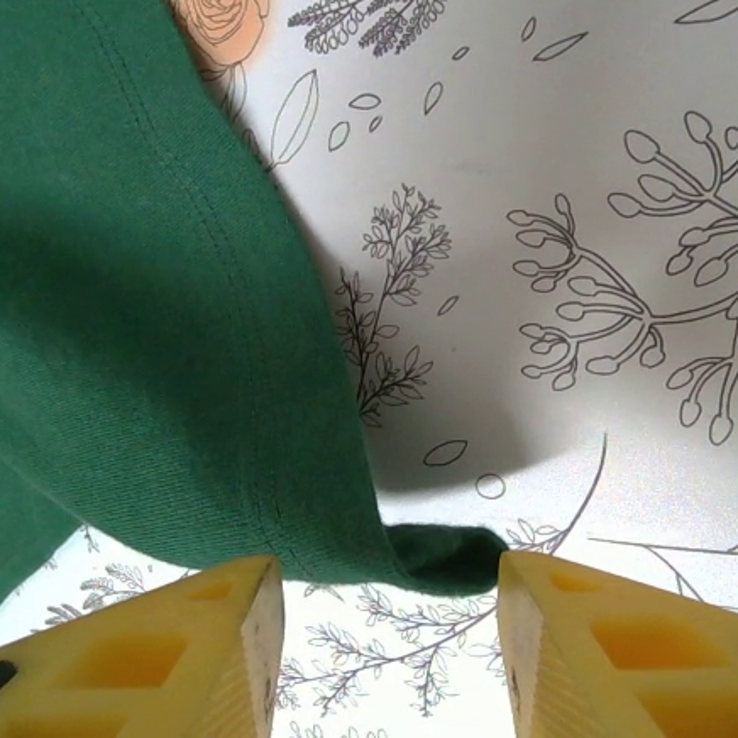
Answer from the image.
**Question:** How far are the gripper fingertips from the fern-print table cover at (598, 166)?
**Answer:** approx. 7.4 cm

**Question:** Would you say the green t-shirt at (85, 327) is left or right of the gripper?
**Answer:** left

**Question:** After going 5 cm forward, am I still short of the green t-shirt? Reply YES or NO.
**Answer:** YES

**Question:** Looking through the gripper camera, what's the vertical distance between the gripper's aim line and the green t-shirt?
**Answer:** 0.6 cm up

